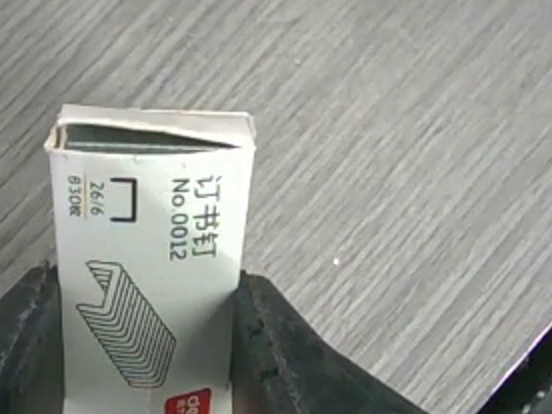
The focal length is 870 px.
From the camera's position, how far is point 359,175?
0.772 feet

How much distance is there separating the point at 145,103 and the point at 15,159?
0.118ft

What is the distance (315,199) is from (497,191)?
0.169 ft

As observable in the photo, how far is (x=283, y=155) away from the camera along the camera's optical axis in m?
0.230

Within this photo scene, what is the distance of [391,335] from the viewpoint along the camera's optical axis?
0.238 metres

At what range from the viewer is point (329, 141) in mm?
233

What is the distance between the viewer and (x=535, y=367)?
25.1cm

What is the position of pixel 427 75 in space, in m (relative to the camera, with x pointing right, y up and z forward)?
(0.040, 0.036, 0.240)

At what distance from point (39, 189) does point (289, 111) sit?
6.8cm

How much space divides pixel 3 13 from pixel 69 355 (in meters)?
0.112

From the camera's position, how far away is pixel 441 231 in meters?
0.242

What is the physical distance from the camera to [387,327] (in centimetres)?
23.8

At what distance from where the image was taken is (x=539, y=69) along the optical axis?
24.9 centimetres

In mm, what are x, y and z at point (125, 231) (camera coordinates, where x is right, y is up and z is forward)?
(-22, -3, 124)

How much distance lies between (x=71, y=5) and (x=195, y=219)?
0.363 ft

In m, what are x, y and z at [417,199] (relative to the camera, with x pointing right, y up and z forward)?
(0.037, 0.002, 0.240)

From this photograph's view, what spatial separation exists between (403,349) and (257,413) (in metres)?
0.145

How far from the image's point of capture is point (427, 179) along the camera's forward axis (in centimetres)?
24.1
